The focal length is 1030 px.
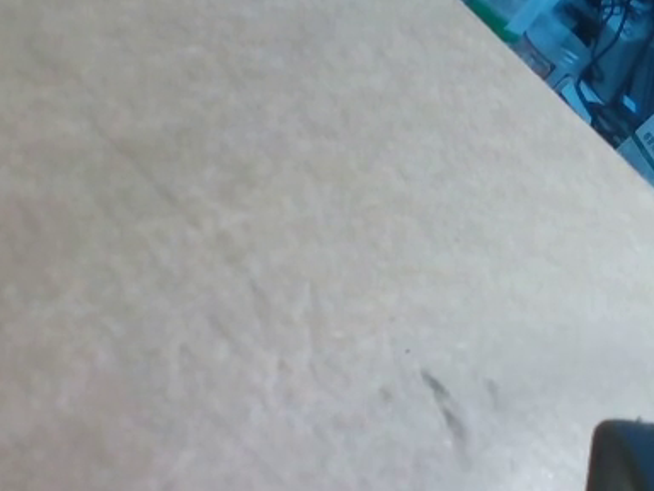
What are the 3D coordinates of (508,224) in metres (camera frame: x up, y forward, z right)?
(0.004, 0.213, 0.037)

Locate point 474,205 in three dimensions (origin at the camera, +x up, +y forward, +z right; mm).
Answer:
(8, 210, 30)

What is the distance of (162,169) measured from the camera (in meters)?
0.159

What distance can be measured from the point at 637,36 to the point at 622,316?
3.917ft

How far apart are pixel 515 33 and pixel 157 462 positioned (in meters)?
1.121

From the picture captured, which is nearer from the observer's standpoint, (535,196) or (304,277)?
(304,277)

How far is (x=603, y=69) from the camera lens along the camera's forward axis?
4.293ft

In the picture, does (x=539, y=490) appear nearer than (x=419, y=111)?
Yes

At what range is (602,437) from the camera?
11.5 cm

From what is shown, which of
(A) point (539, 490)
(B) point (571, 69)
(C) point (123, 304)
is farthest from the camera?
(B) point (571, 69)

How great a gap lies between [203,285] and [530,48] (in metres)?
1.134

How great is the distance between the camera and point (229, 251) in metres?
0.155

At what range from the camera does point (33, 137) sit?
0.481 ft

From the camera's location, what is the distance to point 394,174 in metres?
0.200

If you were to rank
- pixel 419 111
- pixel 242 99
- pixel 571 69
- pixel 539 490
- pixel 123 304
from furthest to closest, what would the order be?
pixel 571 69
pixel 419 111
pixel 242 99
pixel 539 490
pixel 123 304

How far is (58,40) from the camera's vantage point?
0.543 feet

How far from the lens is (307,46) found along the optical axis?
0.214 metres

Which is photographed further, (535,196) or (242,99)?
(535,196)

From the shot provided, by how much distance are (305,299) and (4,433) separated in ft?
0.190

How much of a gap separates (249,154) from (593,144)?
0.398 ft

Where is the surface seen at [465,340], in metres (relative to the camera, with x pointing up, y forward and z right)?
(-0.016, 0.176, 0.024)

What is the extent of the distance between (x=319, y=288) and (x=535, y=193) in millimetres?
84

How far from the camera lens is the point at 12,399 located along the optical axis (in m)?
0.115
